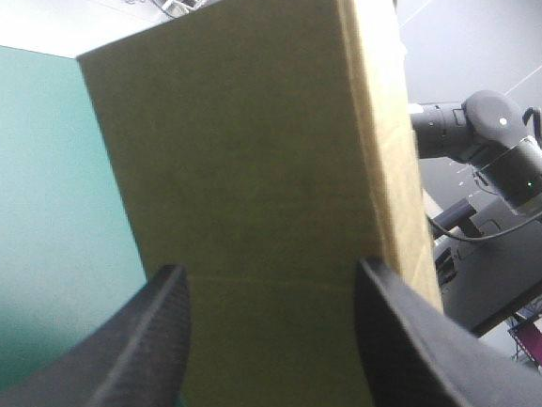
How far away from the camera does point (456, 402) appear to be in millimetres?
63

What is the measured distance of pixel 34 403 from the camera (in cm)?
6.5

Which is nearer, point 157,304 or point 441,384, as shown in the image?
point 441,384

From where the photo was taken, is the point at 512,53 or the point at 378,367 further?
the point at 512,53

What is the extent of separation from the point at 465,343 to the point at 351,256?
48mm

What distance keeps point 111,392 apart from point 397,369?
0.051m

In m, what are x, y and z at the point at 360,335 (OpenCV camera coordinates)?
(0.022, 0.032, 0.116)

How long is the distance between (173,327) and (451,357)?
57 millimetres

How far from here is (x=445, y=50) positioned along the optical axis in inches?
75.91

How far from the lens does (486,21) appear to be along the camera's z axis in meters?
1.873

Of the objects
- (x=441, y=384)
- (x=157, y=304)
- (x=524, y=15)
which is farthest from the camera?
(x=524, y=15)

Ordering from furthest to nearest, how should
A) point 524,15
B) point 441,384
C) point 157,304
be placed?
point 524,15 > point 157,304 > point 441,384

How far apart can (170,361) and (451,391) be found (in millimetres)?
59

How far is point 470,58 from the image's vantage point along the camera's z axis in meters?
1.907

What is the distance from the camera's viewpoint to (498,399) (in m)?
0.063

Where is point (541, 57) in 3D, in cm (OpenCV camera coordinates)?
(107.0, -57.8, 183.3)

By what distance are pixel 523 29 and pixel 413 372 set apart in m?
2.143

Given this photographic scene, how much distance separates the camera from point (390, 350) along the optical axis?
94 millimetres

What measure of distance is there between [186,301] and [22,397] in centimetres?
5.2

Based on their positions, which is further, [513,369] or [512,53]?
[512,53]

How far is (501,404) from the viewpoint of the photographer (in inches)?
2.42

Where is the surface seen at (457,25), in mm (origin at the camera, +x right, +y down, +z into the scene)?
(774, -737, 1903)

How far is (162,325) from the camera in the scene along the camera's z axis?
0.096 metres
